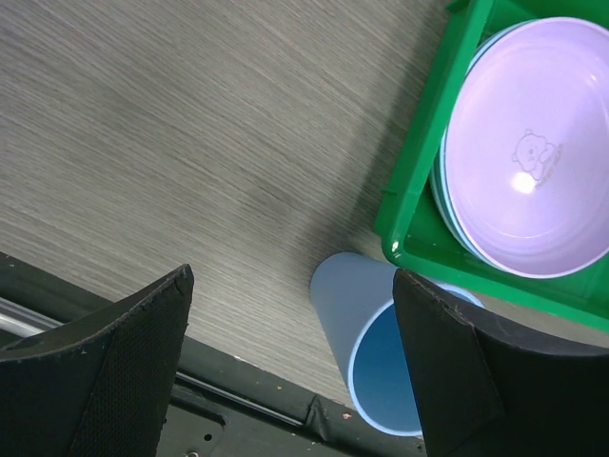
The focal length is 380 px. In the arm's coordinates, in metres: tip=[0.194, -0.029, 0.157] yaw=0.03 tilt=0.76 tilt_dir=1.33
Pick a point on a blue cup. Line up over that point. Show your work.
Blue cup: at (381, 371)
Going straight down, the gripper lands at: (252, 227)
Offset right in the picture ≈ 0.070 m
Offset up in the picture ≈ -0.085 m
Picture right, in the arm's axes = (cos(yaw), sin(yaw)) = (cos(0.03), sin(0.03)) = (1.000, 0.030)
Picture up, in the arm's axes = (-sin(yaw), cos(yaw)) = (-0.030, 1.000)
Move = offset right × picture right + offset up × picture up = 0.070 × (1.000, 0.030) + (-0.085) × (-0.030, 1.000) = (0.073, -0.083) m
Target = tip + move = (0.194, -0.029) + (0.073, -0.083) = (0.267, -0.112) m
Distance to move = √(0.073² + (-0.083)²) = 0.111 m
Lined up already (within 0.02 m)? 0.111 ≥ 0.02, so no
